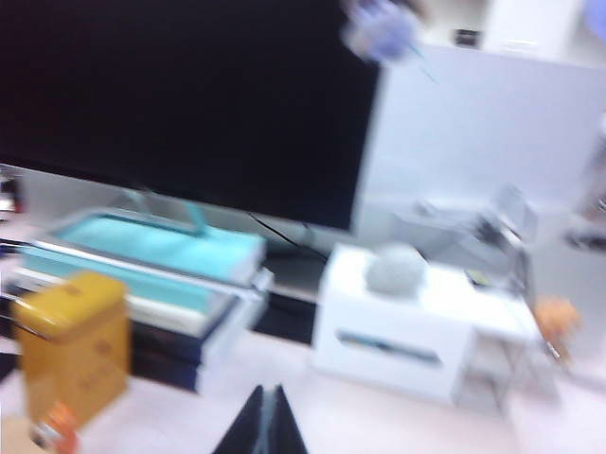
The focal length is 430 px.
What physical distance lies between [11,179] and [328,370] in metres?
0.76

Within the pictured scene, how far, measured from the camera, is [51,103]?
20.86 inches

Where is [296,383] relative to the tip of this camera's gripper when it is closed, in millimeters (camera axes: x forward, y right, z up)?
(417, -5, -151)

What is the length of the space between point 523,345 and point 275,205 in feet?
1.01

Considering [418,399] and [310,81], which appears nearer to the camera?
[310,81]

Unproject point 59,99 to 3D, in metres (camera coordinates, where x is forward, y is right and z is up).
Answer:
(0.525, -0.302, 0.153)

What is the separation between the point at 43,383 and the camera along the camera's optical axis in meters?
0.40

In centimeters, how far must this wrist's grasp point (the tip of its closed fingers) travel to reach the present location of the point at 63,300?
35.5

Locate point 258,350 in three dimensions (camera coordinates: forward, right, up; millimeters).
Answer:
(561, -64, -163)

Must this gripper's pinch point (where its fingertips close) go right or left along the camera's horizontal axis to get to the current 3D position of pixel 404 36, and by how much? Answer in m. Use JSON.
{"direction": "right", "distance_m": 0.089}

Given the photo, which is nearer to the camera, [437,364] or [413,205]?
[437,364]

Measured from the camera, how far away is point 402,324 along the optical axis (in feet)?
1.58

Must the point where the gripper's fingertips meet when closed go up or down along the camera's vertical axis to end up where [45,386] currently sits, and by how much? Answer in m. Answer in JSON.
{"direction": "down", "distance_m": 0.110}

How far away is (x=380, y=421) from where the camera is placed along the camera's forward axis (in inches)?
18.64

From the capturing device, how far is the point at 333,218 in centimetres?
48.8

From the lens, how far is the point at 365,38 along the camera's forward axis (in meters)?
0.37

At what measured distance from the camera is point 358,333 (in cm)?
49.9

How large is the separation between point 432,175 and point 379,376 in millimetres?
349

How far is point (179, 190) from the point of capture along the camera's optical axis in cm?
52.7

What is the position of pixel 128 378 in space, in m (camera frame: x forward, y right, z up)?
(0.467, -0.194, -0.166)

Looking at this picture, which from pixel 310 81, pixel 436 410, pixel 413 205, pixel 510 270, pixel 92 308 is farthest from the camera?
pixel 413 205

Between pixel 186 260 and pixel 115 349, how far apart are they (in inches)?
5.84

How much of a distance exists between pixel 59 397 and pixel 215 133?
11.90 inches

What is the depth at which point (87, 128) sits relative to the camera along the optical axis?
0.53 m

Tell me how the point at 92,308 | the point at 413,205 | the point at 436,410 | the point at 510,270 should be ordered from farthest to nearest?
1. the point at 413,205
2. the point at 510,270
3. the point at 436,410
4. the point at 92,308

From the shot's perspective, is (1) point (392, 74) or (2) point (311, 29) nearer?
(2) point (311, 29)

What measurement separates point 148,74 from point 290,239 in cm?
32.8
